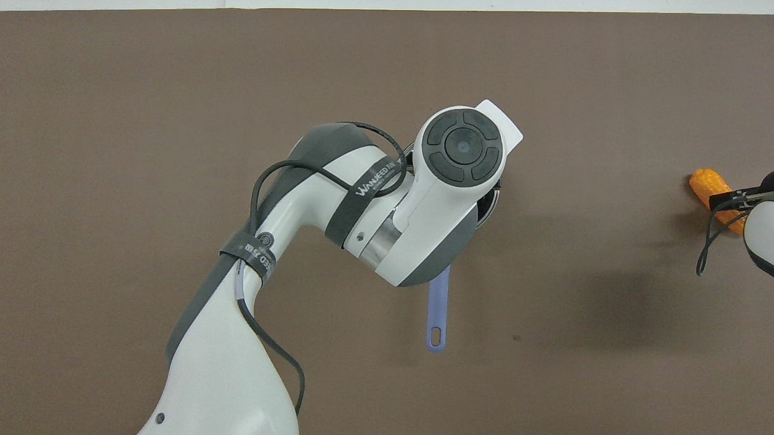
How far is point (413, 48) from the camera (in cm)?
92.2
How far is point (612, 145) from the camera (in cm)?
89.6
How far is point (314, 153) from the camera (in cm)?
44.0
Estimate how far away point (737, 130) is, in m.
0.898
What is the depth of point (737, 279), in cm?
86.3
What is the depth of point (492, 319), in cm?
85.2
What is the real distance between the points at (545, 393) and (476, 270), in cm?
24.0
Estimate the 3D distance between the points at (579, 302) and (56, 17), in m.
1.106
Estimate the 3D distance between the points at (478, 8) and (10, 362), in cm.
102.7
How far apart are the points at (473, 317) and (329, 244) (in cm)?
28.2
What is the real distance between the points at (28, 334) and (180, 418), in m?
0.710
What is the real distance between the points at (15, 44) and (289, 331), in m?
0.755
